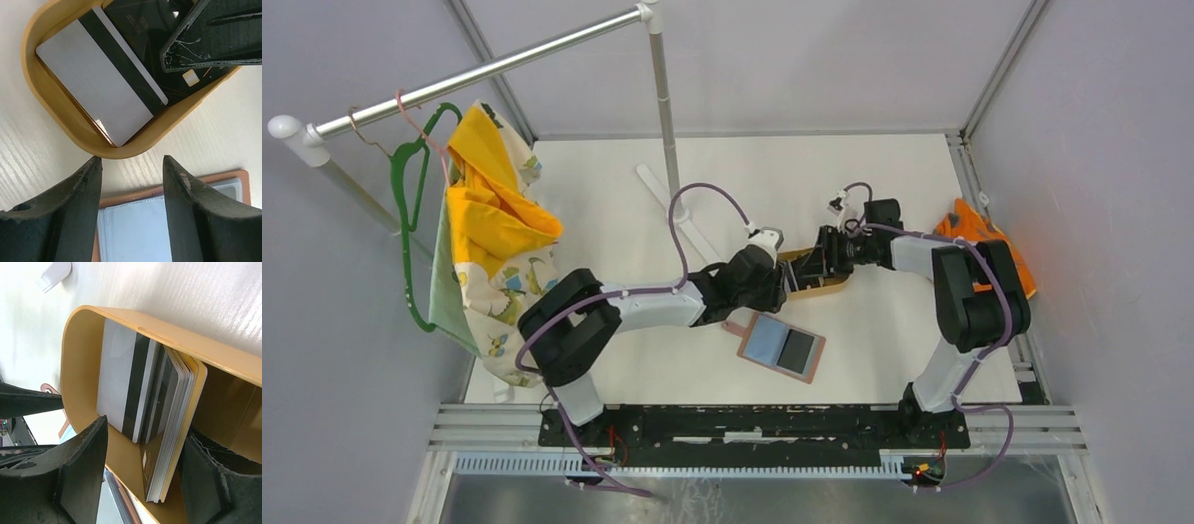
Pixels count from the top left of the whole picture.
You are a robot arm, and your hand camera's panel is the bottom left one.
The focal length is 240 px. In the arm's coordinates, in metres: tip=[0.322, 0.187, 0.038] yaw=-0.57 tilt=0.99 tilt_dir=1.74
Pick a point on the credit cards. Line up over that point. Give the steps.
Credit cards: at (161, 398)
Spot straight below the gripper: (154, 415)
Error right in the picture ≈ 0.006 m
Error up in the picture ≈ 0.013 m
Picture right, in the arm's axes = (cos(yaw), sin(yaw)) = (cos(-0.57), sin(-0.57)) = (0.842, -0.540)
Picture up, in the arm's axes = (-sin(yaw), cos(yaw)) = (0.540, 0.842)
Move = error right * picture right + error up * picture up = 0.006 * (0.842, -0.540) + 0.013 * (0.540, 0.842) = (0.012, 0.008) m
Target = tip + move = (0.322, 0.187) + (0.012, 0.008) = (0.334, 0.195) m
Distance to move = sqrt(0.012^2 + 0.008^2) = 0.014 m
Already lined up (within 0.02 m)? 0.014 < 0.02, so yes
